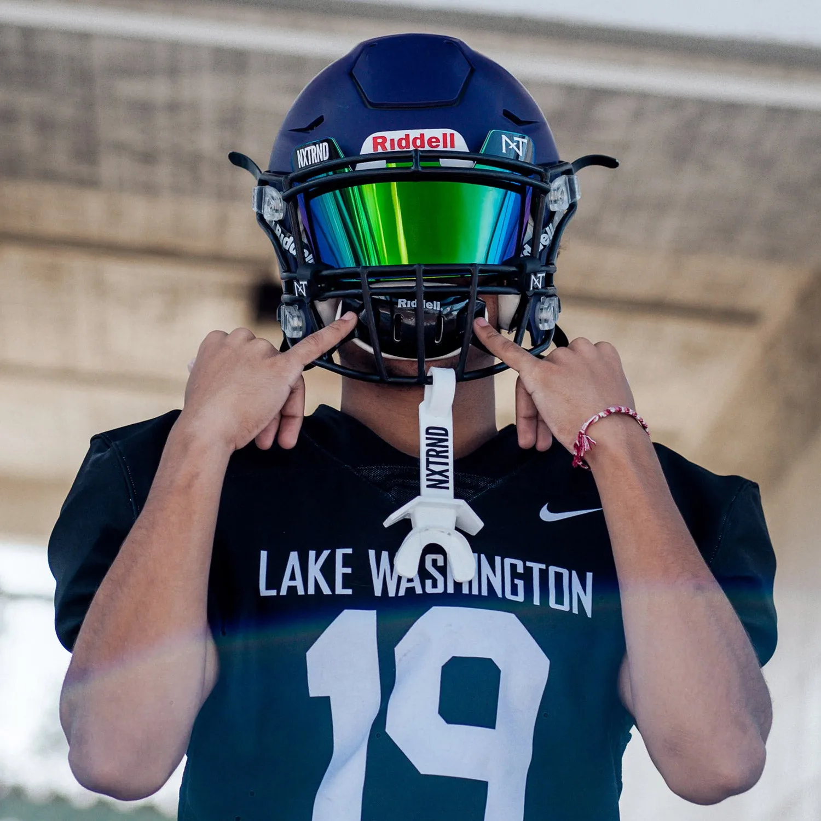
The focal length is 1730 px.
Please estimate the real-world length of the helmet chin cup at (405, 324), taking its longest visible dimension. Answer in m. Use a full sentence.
The true length of the helmet chin cup at (405, 324), not its pixel size, is 0.12 metres.
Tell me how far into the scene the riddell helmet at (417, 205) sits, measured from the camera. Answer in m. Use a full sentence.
In this image, the depth of the riddell helmet at (417, 205) is roughly 1.47 metres.
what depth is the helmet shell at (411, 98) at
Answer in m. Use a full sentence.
The distance between the lens and the helmet shell at (411, 98) is 1.58 metres.
